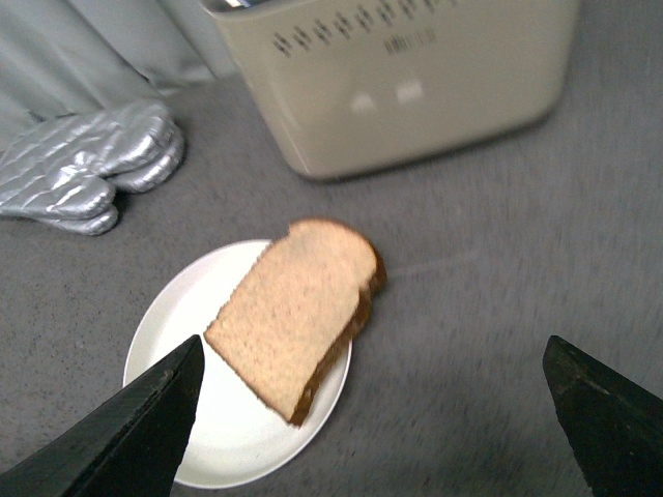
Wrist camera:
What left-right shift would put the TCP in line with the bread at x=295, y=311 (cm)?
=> left 3.5 centimeters
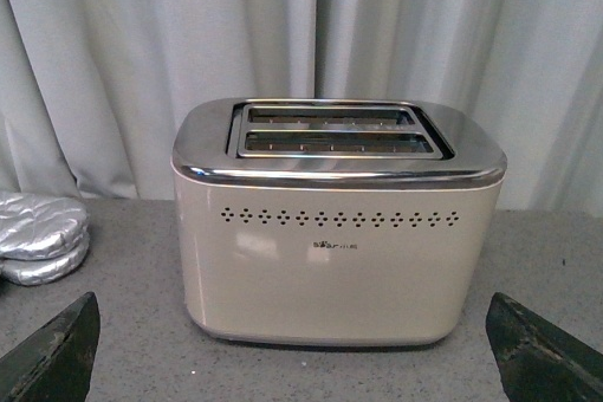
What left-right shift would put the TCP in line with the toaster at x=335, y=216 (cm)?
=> right 5.5 centimeters
